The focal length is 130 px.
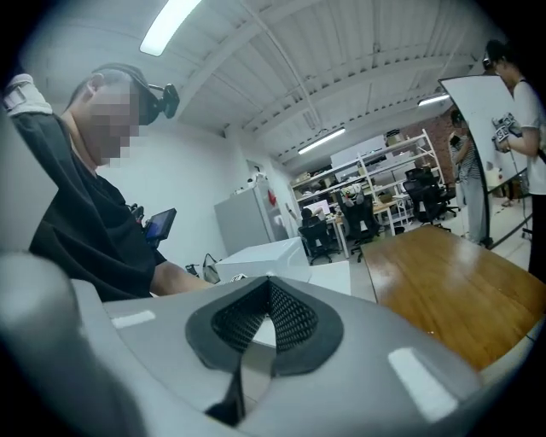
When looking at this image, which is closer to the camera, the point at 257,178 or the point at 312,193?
the point at 257,178

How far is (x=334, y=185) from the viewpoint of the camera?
9.121 ft

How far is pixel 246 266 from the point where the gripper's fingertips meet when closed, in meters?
0.492

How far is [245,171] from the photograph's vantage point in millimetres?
1760

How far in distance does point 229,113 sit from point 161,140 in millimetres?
1077

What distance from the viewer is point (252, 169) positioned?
6.096ft

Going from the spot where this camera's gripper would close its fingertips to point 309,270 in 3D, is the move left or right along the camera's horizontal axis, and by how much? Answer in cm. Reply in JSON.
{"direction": "right", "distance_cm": 21.4}

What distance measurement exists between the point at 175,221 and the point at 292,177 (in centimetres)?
361.0

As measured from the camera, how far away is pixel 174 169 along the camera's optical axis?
3.588 feet

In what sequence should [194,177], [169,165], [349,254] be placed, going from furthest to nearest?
[349,254] > [194,177] > [169,165]

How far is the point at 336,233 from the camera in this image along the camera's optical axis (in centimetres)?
256.3

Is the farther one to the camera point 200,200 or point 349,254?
point 349,254

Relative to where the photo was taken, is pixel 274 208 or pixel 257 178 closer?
pixel 274 208

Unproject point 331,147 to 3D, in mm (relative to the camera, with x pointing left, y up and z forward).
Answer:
(-1589, 1837, 3112)

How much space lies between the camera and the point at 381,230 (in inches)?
79.01

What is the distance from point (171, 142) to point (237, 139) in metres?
0.956

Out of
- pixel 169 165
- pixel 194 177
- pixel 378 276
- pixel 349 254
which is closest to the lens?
pixel 378 276

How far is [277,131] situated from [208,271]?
2.726 metres

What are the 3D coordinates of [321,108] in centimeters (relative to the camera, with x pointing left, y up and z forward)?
(-93.3, 204.9, 200.3)

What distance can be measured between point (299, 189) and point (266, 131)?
1830 mm

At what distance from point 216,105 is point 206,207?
4.637 ft

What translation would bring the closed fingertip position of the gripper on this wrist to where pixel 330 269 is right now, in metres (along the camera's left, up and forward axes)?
(-0.348, -0.269, 0.589)

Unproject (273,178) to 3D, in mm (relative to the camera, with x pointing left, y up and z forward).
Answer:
(-10, 672, 2362)

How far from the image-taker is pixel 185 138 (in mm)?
1266

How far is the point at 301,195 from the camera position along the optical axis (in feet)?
11.204

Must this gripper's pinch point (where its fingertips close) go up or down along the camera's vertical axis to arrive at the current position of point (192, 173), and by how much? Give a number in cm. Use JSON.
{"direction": "up", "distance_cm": 50.9}

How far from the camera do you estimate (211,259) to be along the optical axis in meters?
1.176
